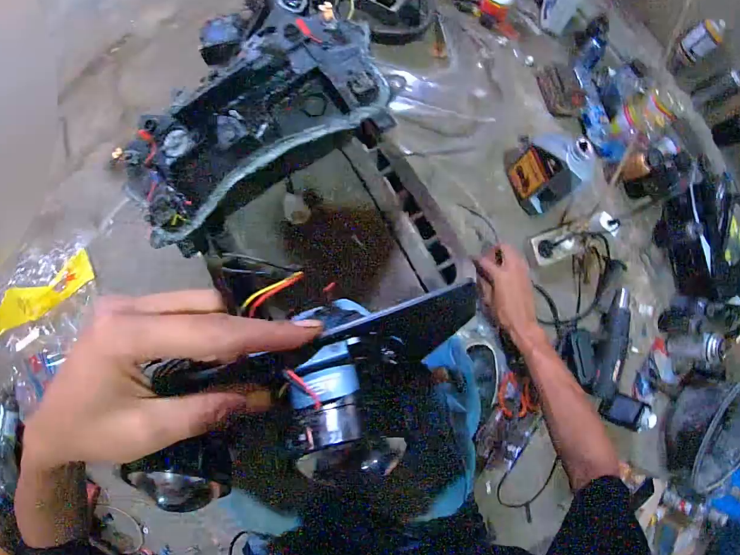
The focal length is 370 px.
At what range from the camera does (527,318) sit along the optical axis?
1.789 ft

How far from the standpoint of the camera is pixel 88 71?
68.9 centimetres

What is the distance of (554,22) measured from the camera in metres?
0.706

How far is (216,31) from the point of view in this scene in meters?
0.667

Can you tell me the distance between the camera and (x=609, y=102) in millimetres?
649

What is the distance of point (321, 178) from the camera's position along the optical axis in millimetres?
388

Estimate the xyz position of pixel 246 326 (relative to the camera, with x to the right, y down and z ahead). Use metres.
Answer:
(-0.054, 0.022, 0.156)

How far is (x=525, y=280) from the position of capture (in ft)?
1.904

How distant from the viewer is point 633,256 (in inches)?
27.36

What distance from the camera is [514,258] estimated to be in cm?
59.1

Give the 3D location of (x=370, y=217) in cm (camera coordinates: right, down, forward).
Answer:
(0.1, -6.3, 38.3)

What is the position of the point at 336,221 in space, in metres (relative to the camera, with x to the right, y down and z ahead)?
(-0.034, -0.059, 0.379)
